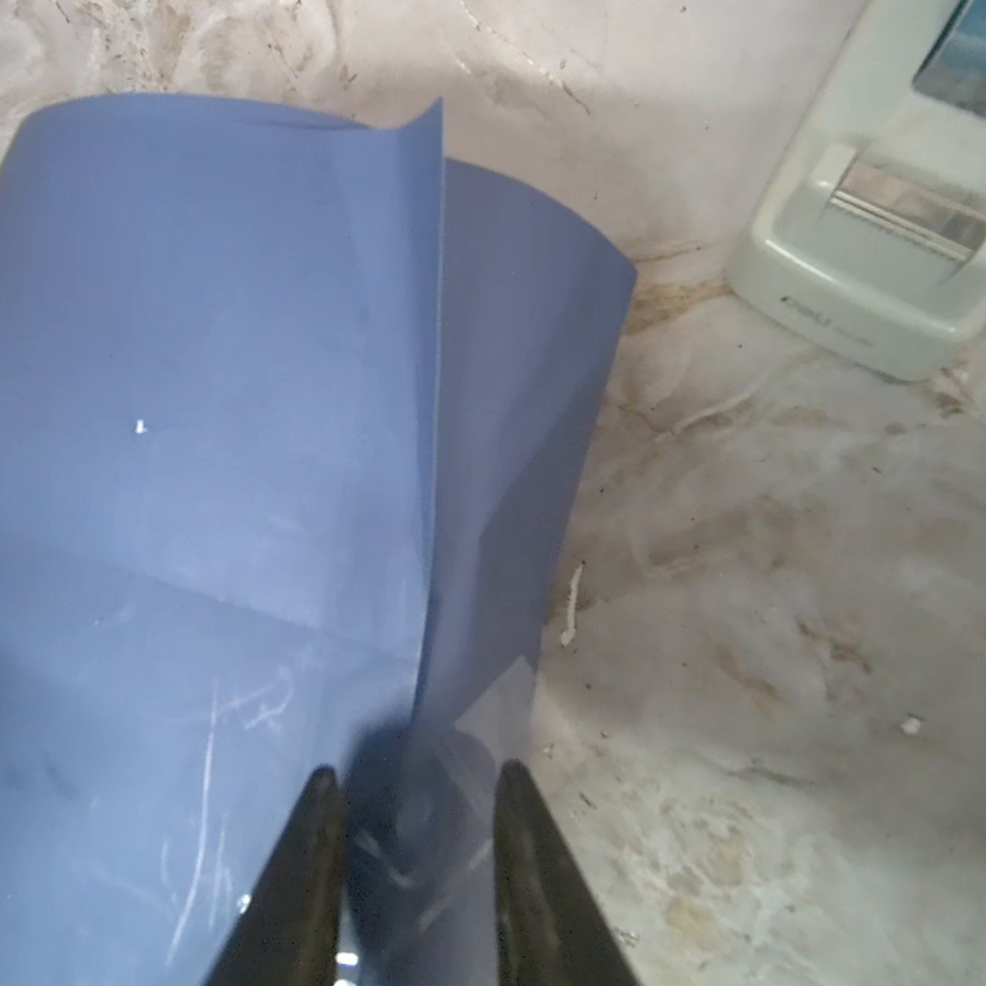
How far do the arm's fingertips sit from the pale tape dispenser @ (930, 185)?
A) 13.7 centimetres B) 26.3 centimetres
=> A
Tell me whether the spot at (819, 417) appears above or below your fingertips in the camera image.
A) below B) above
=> B
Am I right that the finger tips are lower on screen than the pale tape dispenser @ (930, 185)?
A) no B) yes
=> B
